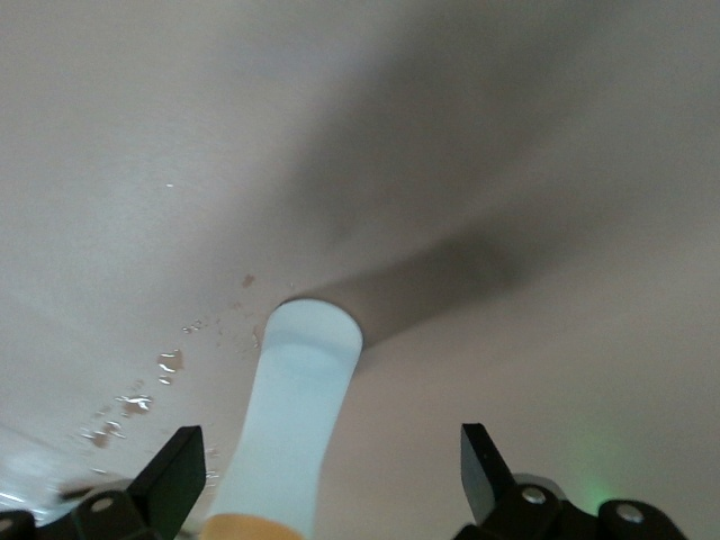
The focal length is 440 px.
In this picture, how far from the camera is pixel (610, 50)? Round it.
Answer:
Roughly 18cm.
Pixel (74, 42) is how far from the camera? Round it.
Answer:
Approximately 21cm.
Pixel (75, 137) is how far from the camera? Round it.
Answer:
That's 25cm.
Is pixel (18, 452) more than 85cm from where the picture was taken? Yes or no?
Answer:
No
